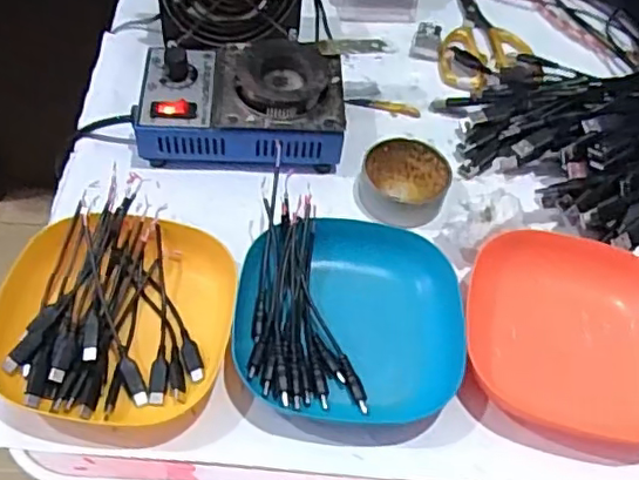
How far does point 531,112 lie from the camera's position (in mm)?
547

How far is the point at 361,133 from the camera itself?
55.6 centimetres

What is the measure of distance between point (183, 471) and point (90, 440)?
2.18 inches

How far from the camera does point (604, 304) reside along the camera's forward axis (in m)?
0.45

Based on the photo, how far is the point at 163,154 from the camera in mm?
491

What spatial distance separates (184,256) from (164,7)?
0.24 metres

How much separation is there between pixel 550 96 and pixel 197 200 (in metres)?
0.30

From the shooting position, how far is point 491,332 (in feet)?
1.45

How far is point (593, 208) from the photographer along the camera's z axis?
0.48 meters

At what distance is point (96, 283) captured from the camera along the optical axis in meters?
0.41

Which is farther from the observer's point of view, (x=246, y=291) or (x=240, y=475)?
(x=246, y=291)

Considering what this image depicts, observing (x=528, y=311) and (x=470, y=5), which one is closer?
(x=528, y=311)

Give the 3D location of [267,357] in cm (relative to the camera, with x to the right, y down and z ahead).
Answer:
(-3.1, 7.1, 40.5)

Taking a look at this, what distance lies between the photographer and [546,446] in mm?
400

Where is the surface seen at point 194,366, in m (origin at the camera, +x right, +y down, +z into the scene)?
(-0.076, 0.076, 0.404)

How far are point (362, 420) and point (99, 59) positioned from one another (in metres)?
0.38

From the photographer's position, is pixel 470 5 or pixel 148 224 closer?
pixel 148 224

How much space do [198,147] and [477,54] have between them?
0.27m

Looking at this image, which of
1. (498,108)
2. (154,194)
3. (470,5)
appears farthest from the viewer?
(470,5)

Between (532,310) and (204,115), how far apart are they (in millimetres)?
263

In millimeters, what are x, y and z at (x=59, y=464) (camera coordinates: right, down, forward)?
(-144, 124, 367)

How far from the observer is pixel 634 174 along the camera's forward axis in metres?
0.50

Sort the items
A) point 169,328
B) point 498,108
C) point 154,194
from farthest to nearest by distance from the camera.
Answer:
point 498,108 → point 154,194 → point 169,328
